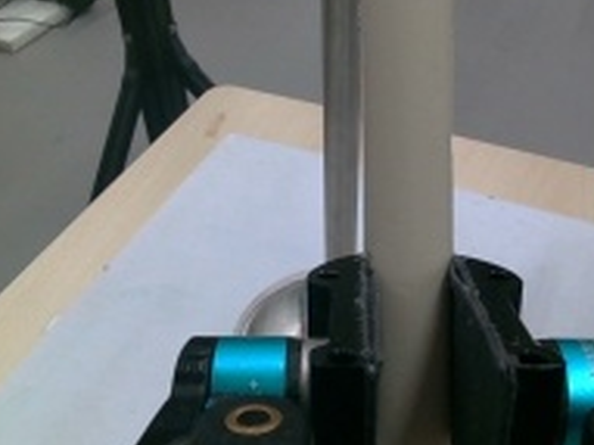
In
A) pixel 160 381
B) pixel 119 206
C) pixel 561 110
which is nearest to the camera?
pixel 160 381

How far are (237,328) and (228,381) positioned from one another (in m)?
0.396

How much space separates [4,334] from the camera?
492 millimetres

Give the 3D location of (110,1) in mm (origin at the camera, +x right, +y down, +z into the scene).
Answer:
(-610, -722, 2325)

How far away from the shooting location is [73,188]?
159.5 centimetres

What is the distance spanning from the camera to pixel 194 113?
27.94 inches

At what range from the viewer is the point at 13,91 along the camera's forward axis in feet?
6.291

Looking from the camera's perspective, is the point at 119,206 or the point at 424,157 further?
the point at 119,206

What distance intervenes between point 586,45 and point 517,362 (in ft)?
7.302

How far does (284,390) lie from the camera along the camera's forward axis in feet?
0.261

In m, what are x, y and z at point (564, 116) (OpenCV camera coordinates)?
(0.707, -0.278, 1.763)

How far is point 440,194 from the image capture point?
10.0 cm

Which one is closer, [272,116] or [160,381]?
[160,381]

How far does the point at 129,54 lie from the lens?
1376mm

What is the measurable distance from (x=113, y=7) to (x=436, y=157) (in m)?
2.368

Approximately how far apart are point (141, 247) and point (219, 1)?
1.917 metres

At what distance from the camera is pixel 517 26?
2156mm

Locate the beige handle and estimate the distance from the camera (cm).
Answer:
(408, 144), 9.9 cm
